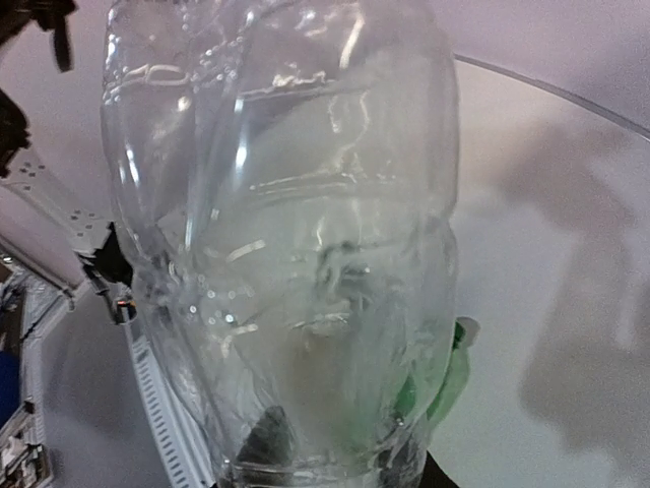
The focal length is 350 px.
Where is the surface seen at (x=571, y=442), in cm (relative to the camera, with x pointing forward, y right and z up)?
(23.0, 22.9, -18.7)

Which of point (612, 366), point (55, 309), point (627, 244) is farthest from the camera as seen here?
point (55, 309)

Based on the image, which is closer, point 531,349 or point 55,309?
point 531,349

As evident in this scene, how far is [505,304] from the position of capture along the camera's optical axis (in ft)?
1.098

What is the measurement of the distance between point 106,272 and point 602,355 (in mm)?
660

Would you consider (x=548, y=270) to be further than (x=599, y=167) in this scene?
No

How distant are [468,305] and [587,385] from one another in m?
0.159

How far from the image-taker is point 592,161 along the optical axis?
0.376 m

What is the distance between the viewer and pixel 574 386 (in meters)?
0.257

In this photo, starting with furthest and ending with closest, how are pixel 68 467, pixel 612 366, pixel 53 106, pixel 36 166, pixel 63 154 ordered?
pixel 63 154 → pixel 53 106 → pixel 68 467 → pixel 36 166 → pixel 612 366

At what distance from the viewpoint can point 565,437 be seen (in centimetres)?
23.5

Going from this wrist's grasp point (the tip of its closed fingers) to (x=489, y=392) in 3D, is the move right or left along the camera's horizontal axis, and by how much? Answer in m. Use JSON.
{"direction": "right", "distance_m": 0.158}

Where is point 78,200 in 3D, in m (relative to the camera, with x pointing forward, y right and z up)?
(0.416, -0.363, 0.062)

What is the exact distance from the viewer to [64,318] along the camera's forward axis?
0.655 meters

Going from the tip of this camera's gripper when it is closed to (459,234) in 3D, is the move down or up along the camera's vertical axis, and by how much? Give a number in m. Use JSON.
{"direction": "up", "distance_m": 0.063}

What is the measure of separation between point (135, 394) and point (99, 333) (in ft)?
0.657

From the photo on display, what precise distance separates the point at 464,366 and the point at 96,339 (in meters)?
0.644

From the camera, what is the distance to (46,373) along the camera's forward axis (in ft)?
1.893

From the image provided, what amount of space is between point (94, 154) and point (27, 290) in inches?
26.36

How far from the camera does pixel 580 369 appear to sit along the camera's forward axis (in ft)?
0.863

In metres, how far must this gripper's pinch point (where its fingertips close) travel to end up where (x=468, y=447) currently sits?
0.263

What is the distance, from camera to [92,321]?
597mm

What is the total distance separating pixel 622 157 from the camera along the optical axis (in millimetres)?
358

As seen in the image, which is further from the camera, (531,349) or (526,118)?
(526,118)

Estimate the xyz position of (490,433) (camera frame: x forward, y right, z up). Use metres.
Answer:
(0.270, 0.155, -0.181)

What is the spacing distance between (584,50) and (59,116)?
94.1 cm

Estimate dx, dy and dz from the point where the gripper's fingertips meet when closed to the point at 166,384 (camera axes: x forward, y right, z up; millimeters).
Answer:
(348, -236, -155)
